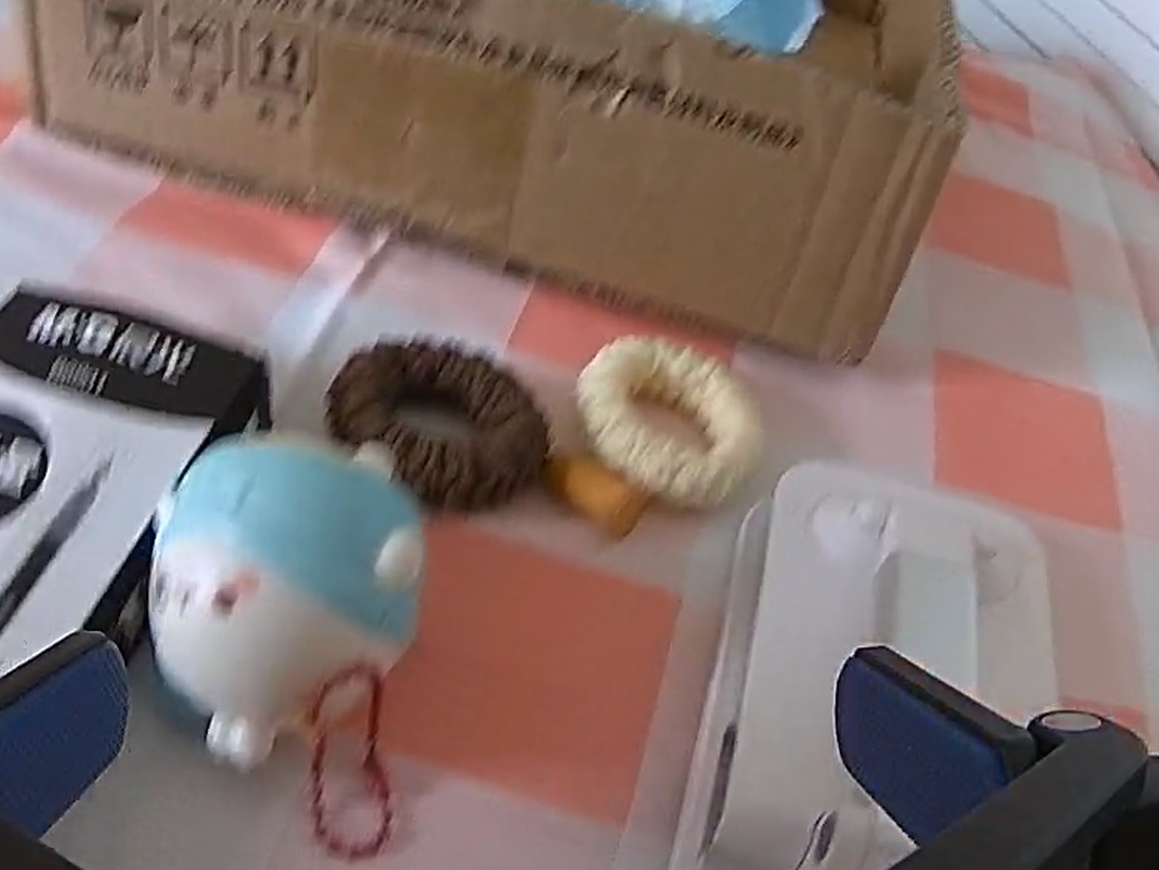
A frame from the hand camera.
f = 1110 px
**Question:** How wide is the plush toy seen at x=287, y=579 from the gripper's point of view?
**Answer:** 4.3 cm

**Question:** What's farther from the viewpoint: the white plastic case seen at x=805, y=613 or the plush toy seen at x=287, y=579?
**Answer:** the white plastic case

